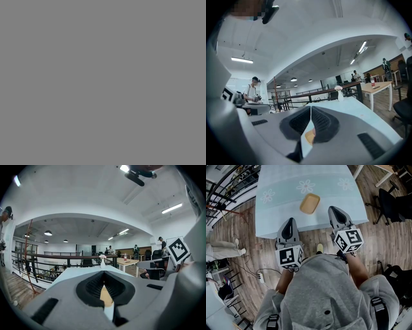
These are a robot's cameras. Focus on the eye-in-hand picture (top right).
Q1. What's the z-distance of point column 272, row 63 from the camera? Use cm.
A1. 260.4 cm

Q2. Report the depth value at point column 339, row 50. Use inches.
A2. 117.8 in

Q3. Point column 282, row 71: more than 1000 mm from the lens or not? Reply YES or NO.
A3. YES

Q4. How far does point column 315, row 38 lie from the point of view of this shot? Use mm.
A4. 1283 mm

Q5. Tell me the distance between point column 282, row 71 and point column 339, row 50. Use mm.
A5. 4080 mm

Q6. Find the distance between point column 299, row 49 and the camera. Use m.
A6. 1.536 m

